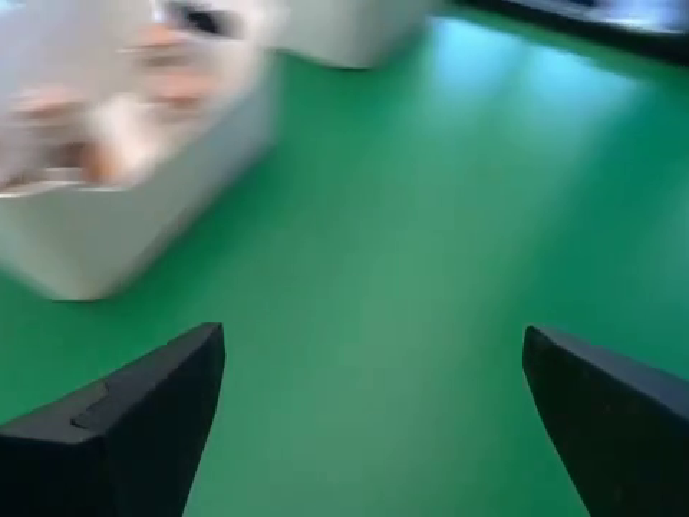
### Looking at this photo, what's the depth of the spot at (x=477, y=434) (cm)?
20.1 cm, roughly.

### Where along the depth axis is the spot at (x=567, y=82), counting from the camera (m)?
Roughly 0.383 m from the viewpoint.

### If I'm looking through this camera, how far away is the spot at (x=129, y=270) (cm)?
23.8 cm from the camera.

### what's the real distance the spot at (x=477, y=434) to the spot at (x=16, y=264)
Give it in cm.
They're about 23.4 cm apart.

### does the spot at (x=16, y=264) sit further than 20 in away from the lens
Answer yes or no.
no

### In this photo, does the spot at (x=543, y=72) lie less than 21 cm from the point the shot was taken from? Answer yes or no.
no

